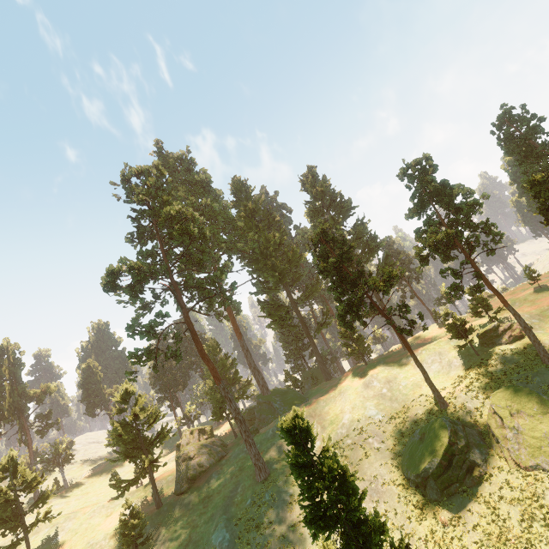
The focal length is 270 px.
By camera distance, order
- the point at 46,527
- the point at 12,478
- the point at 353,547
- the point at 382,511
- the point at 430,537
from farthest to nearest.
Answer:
the point at 46,527 → the point at 12,478 → the point at 382,511 → the point at 430,537 → the point at 353,547

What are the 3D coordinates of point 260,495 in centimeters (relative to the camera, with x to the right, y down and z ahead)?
(-159, 2484, 3088)

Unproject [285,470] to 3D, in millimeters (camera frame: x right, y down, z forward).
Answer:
(1292, 23609, 33062)

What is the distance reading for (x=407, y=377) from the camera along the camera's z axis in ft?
122

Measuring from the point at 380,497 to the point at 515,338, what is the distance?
72.4ft

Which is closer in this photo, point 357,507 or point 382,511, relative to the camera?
point 357,507

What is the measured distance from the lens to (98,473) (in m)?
60.2

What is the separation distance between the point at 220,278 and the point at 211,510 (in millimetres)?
27762

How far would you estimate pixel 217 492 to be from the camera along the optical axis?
113ft

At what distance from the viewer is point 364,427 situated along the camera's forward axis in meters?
32.6

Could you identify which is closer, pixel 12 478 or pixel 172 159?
pixel 12 478

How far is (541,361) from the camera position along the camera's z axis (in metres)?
26.0

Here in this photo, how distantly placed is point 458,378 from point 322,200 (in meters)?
38.7

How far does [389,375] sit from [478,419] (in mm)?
13595

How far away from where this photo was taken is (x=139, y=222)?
41375 millimetres

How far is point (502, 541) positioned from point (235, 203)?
206 ft

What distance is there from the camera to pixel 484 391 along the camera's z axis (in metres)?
27.2

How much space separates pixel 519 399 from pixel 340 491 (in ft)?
57.0

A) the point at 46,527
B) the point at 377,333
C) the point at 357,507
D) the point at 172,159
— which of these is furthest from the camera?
the point at 377,333

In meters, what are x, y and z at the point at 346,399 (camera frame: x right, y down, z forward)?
(10.23, 17.82, 39.19)

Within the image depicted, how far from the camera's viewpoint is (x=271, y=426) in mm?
41688

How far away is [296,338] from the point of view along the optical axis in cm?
6538

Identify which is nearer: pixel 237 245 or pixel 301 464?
pixel 301 464
